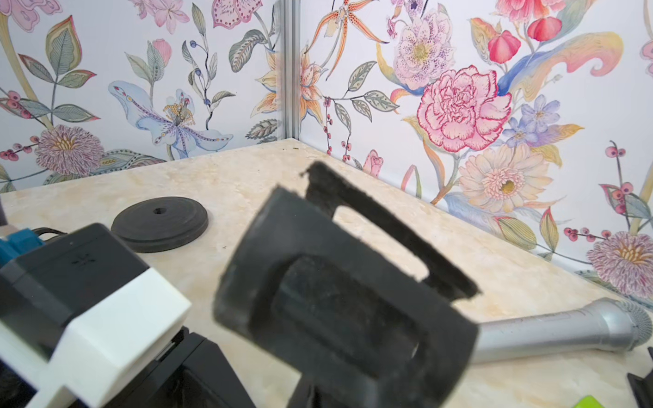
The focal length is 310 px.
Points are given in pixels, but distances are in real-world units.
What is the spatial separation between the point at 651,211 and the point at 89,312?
0.541 metres

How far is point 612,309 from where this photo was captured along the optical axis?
0.282m

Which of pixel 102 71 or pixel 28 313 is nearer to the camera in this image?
pixel 28 313

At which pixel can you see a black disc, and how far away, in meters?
(159, 223), 0.425 meters

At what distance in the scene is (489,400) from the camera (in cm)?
25.1

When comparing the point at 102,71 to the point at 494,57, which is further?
the point at 102,71

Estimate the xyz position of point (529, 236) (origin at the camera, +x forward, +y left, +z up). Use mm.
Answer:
(468, -328, -48)

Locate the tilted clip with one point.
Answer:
[343, 305]

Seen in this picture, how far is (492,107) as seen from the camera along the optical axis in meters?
0.466

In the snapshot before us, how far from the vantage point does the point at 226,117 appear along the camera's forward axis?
74.3 centimetres

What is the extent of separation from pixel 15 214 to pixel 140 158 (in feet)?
0.767

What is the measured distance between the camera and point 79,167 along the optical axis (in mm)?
605

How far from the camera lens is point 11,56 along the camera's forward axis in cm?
51.0

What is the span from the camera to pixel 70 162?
596 millimetres

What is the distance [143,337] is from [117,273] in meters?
0.024

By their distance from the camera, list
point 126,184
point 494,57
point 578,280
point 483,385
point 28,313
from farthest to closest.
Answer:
point 126,184 → point 494,57 → point 578,280 → point 483,385 → point 28,313

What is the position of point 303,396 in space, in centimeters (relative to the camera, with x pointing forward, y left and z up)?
(8.0, 0.6, -4.7)

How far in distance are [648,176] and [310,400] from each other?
1.604 ft

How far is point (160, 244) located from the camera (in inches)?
15.77
